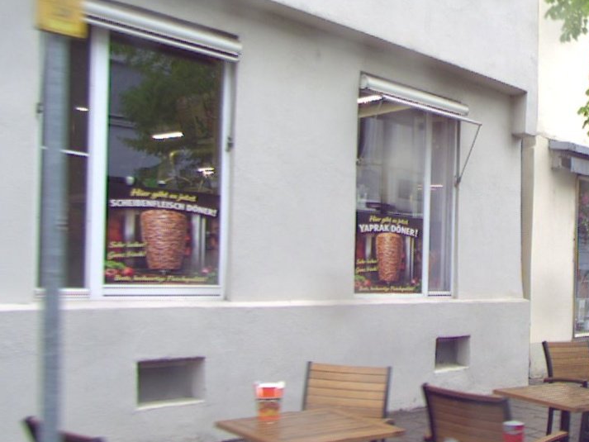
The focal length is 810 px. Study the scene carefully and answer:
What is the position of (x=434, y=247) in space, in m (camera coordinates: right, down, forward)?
(1.48, 0.26, 8.54)

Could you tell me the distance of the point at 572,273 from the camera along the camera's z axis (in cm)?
1067

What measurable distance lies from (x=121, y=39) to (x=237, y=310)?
4.01 m

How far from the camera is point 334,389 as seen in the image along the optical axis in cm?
451

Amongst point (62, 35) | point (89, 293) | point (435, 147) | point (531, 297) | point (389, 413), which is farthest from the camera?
point (531, 297)

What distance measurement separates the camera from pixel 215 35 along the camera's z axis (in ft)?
9.50

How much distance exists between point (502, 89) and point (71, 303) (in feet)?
18.5

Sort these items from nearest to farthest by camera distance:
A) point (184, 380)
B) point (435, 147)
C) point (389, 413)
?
point (184, 380) → point (389, 413) → point (435, 147)

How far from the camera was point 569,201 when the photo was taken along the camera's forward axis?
1077 centimetres

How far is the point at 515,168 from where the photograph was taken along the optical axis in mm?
9809

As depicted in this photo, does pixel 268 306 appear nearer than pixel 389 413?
Yes

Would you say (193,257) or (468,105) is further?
(468,105)

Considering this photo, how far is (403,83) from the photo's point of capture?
8.05m

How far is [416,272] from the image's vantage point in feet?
27.3

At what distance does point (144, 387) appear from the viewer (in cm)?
622

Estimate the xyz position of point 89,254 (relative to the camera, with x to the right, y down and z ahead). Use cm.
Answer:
(-141, 23, 602)

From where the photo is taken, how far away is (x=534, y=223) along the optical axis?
1020 centimetres

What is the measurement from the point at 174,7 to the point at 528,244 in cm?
807

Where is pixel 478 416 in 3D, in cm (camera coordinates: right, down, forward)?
(202, 207, 865)

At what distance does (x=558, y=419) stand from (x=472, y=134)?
410 cm

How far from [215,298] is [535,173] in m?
5.37

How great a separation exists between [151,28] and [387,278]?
18.4 feet
